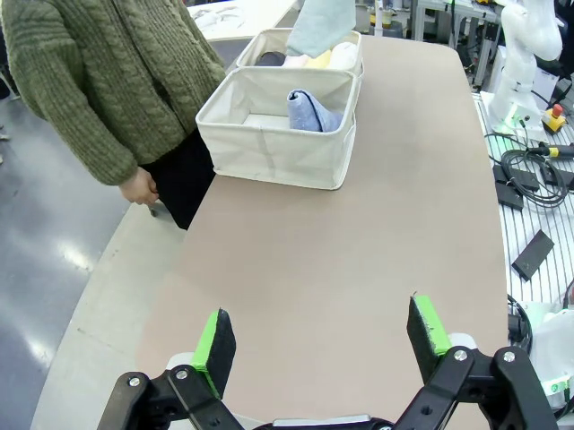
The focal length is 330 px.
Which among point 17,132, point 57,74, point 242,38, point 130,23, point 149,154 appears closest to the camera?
point 57,74

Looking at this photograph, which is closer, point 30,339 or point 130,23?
point 130,23

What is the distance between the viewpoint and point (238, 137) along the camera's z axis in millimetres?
575

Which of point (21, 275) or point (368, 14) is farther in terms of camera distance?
point (368, 14)

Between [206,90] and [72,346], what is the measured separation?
1.47 m

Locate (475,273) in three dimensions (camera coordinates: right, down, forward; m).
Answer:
(0.328, 0.095, 0.488)

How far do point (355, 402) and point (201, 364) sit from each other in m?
0.39

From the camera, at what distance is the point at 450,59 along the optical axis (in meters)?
0.90

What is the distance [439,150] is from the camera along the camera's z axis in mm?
658

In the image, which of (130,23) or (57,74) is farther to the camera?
(130,23)

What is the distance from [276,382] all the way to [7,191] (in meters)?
3.15

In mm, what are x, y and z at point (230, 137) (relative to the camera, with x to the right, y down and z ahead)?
(-99, -148, 577)

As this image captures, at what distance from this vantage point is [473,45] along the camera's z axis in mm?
2419

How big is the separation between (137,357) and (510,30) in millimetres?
1256

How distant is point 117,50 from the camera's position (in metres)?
0.52

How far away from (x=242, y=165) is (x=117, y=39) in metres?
0.37

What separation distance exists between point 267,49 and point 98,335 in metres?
1.50

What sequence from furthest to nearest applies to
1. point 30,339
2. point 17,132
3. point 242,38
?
point 17,132 > point 30,339 > point 242,38

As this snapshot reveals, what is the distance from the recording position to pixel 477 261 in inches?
19.69

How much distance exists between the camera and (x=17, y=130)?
287.5 cm

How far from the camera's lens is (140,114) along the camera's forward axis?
2.051 ft

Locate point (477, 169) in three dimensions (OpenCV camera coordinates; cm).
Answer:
(41.8, -10.5, 61.7)

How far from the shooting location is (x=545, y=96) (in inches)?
65.69
